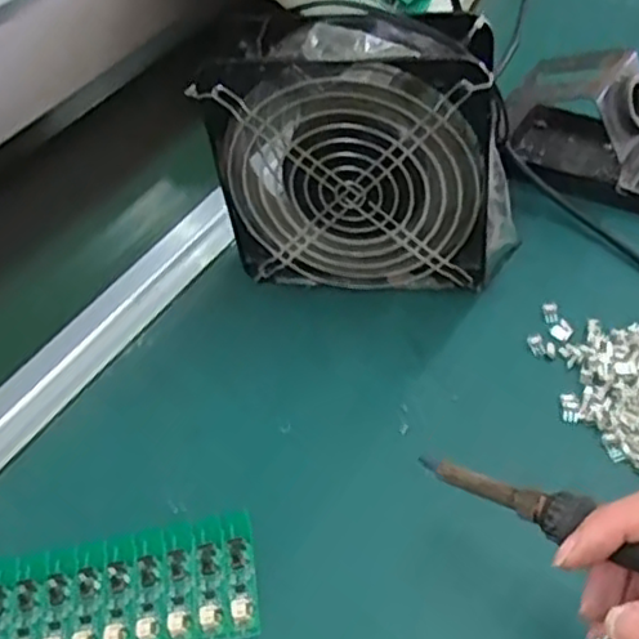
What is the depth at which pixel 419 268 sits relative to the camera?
477mm

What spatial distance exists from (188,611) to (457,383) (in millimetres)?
179

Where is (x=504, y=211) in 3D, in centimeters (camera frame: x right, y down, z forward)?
(10.6, -6.2, 45.8)

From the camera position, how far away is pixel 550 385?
42.2 cm

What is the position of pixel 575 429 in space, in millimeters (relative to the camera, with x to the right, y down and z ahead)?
(130, 56, 401)

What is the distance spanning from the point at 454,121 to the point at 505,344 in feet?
0.417

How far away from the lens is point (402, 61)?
1.275ft

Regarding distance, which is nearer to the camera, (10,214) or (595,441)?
(595,441)

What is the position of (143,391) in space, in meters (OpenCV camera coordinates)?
(-0.099, 0.040, 0.457)

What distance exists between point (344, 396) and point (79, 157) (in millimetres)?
359

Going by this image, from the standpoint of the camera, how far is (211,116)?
0.431 metres

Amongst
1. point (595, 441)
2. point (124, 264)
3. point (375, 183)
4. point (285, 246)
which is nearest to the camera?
point (595, 441)

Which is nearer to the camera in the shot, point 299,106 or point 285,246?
point 299,106

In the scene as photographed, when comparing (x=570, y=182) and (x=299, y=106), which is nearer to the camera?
(x=299, y=106)

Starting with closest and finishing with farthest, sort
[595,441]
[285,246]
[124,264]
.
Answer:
1. [595,441]
2. [285,246]
3. [124,264]

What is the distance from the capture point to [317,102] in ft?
1.343

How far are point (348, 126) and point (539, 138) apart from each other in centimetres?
23.2

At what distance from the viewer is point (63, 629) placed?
0.360m

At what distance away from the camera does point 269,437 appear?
16.95 inches

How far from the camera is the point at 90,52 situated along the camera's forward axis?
669 mm

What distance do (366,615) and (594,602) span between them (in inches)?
4.49

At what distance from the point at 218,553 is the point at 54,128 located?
0.421 m

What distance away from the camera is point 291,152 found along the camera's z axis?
0.432m
